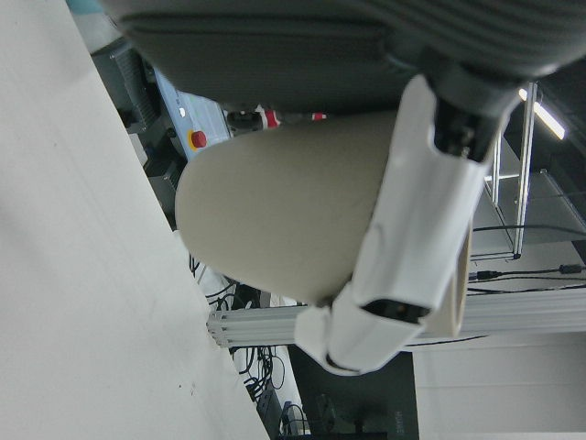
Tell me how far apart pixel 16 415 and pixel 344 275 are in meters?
0.39

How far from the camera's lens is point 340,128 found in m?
0.11

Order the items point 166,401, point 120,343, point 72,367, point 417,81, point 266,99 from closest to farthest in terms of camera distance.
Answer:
point 417,81
point 266,99
point 72,367
point 120,343
point 166,401

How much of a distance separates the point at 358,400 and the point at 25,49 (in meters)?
1.07

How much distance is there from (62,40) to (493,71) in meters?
0.52

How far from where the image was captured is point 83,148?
47.7cm

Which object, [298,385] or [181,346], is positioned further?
[298,385]

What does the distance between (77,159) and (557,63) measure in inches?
19.35

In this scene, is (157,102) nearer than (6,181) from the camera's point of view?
No

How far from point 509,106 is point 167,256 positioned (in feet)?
1.98

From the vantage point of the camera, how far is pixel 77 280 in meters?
0.45

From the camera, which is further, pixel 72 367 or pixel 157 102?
pixel 157 102

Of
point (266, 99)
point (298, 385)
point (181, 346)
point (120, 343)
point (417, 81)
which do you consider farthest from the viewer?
point (298, 385)

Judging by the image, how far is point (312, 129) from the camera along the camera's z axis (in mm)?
119

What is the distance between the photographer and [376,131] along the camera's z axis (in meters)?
0.10

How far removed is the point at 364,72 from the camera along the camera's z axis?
8.3 centimetres

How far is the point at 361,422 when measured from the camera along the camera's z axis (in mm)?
1160

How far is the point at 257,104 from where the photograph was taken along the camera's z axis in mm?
105

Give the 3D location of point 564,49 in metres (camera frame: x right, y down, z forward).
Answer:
(0.039, -0.024, 0.060)

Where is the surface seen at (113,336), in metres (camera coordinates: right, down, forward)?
(-0.210, 0.138, 0.493)

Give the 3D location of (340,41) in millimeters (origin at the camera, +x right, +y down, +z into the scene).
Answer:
(8, -31, 74)

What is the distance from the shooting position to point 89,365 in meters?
0.45
